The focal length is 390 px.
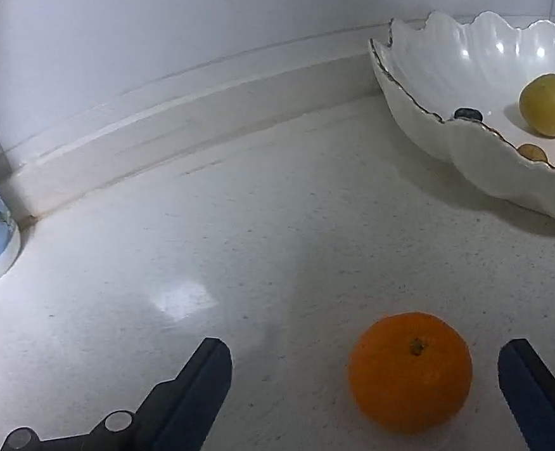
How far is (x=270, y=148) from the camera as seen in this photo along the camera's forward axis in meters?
0.295

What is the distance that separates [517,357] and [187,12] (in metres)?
0.292

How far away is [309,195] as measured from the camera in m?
0.246

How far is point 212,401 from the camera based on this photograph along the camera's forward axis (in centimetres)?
9.4

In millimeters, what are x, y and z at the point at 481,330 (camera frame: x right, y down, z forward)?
(91, 48, 154)

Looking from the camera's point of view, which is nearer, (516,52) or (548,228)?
(548,228)

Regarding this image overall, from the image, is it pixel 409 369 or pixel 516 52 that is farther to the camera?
pixel 516 52

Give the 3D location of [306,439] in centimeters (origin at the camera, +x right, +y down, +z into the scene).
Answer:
(0.8, 8.4, 13.8)

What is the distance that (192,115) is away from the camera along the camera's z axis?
0.972 feet

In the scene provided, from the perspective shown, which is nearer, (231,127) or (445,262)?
(445,262)

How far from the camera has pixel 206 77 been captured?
292 mm

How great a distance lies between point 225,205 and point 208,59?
0.122 meters

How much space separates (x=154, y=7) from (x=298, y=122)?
0.501 ft

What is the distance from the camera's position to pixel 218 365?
10.0 centimetres

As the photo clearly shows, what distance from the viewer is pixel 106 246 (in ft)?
0.815

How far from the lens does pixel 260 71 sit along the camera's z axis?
0.978 ft

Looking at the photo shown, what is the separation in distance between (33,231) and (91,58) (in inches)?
5.67

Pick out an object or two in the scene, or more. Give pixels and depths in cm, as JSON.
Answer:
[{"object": "mandarin", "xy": [410, 372], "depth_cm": 11.6}, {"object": "white speckled desk", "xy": [255, 251], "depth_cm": 21.9}]
